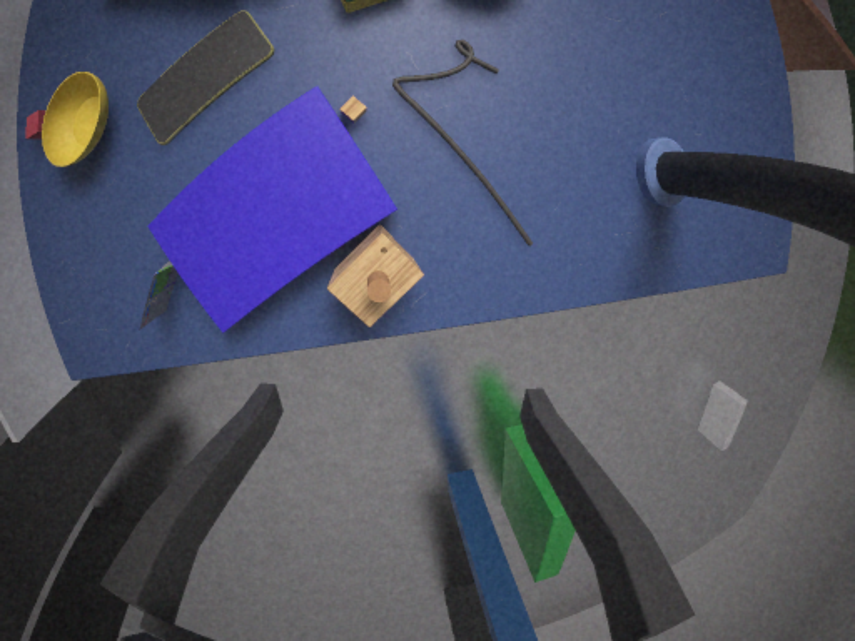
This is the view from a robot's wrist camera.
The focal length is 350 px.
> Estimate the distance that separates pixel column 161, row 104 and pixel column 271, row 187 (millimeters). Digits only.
177
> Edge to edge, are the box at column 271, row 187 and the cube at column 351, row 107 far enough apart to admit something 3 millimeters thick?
yep
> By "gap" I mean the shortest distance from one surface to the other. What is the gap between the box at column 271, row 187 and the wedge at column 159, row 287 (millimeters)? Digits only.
9
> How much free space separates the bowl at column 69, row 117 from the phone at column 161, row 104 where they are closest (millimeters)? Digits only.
36
